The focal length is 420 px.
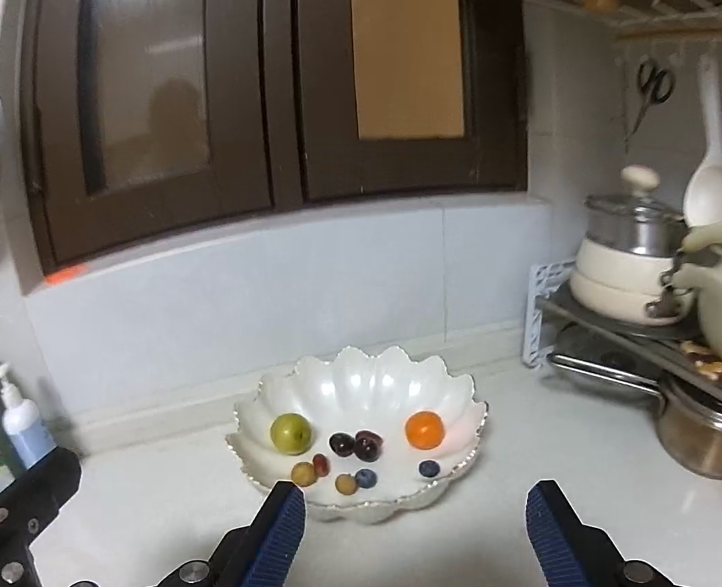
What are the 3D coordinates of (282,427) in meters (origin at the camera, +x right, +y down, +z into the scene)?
(-0.091, 0.148, 0.457)

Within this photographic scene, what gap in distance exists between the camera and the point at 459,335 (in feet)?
2.05

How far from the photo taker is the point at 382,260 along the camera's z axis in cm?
56.5

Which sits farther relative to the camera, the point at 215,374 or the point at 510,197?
the point at 510,197

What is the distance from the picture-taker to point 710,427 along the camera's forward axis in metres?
0.32

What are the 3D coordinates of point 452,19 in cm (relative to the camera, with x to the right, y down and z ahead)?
(12.2, -43.6, 55.2)

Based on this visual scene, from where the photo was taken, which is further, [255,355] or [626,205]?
[255,355]

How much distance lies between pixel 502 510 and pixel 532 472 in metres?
0.07

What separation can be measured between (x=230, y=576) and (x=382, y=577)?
309 mm

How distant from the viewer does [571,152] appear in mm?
577

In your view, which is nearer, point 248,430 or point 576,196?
point 248,430

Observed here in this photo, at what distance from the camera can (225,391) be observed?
0.55 m

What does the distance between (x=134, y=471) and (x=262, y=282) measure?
305 mm

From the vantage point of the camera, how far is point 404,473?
0.42m

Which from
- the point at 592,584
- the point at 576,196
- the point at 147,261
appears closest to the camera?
the point at 592,584

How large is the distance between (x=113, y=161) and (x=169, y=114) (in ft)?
0.33

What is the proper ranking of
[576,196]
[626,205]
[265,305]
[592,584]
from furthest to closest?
[576,196] → [265,305] → [626,205] → [592,584]

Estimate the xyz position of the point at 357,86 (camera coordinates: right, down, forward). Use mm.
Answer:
(-13, -297, 554)

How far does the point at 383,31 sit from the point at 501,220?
0.33 meters

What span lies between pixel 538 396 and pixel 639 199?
0.999 ft

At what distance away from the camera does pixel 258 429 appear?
47.3 centimetres

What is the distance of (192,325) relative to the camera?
0.52 metres

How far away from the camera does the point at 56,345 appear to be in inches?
18.69
